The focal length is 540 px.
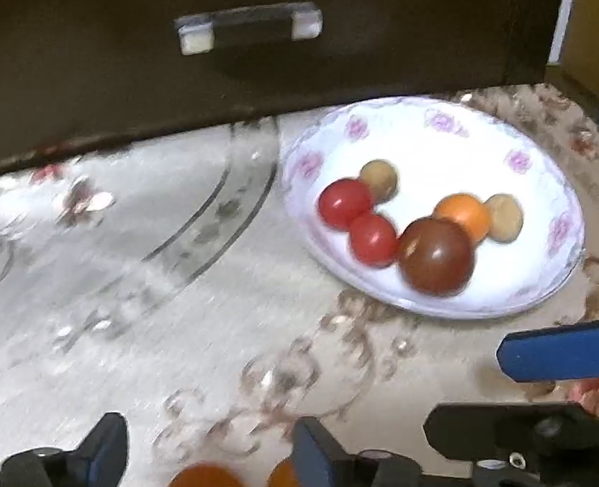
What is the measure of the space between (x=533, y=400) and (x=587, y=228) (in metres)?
0.146

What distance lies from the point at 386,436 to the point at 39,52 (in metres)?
0.298

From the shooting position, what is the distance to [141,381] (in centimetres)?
24.5

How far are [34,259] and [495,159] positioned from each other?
0.305 m

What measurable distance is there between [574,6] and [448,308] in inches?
35.16

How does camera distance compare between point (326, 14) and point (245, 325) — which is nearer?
point (245, 325)

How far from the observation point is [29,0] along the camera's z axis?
0.886ft

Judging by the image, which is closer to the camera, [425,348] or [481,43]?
[425,348]

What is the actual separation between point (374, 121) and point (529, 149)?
0.108m

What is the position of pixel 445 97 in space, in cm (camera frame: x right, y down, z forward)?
(12.0, -11.8, 41.2)

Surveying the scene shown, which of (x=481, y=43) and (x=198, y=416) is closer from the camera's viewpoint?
(x=198, y=416)

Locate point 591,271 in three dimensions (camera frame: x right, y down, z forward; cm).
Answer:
(18.7, 1.3, 30.4)

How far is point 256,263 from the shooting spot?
30.2 centimetres

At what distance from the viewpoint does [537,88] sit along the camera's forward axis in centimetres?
43.3

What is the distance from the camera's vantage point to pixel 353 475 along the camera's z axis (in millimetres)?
106

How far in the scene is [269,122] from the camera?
0.376 metres

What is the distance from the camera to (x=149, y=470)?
8.39 inches

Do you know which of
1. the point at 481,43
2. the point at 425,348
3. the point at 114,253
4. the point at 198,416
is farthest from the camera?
the point at 481,43

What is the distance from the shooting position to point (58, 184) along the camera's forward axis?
1.094 feet

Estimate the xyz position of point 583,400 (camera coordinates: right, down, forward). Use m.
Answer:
(0.153, 0.076, 0.245)

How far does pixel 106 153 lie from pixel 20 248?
3.68 inches

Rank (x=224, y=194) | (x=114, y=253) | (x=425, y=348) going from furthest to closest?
(x=224, y=194), (x=114, y=253), (x=425, y=348)

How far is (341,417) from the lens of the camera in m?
0.240
